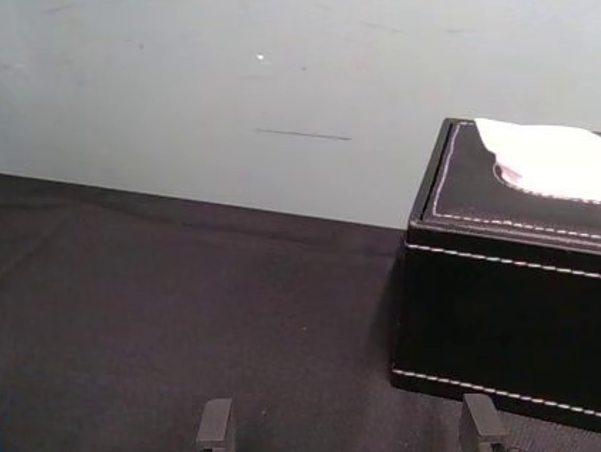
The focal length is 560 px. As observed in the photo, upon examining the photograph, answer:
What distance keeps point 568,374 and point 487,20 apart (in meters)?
0.416

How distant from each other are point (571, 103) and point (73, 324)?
50.5 centimetres

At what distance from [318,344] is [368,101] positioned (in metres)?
0.390

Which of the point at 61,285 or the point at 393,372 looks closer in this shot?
the point at 393,372

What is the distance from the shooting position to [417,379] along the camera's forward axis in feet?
0.880

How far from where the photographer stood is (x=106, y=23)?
27.17 inches

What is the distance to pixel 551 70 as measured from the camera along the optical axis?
21.80 inches

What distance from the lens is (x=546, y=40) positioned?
54.2 cm

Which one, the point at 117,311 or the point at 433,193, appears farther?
the point at 117,311

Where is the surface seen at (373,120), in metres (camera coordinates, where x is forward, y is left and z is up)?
(0.639, -0.083, 0.119)

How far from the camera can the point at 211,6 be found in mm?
635

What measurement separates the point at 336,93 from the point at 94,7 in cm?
31.3

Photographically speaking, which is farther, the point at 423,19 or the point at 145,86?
the point at 145,86

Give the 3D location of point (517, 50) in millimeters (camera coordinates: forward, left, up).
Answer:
(555, -215, 174)

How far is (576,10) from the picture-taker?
52.2 cm

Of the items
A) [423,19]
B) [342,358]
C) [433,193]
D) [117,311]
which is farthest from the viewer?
[423,19]

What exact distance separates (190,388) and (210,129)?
0.485 m

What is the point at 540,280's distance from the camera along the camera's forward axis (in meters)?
0.219

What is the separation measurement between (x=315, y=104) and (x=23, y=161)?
1.580ft

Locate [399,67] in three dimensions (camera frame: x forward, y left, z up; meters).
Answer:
(0.601, -0.106, 0.168)

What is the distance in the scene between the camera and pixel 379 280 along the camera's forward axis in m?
0.352

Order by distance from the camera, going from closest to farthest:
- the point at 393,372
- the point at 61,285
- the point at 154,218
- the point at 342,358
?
the point at 393,372
the point at 342,358
the point at 61,285
the point at 154,218

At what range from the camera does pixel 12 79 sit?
0.780 m
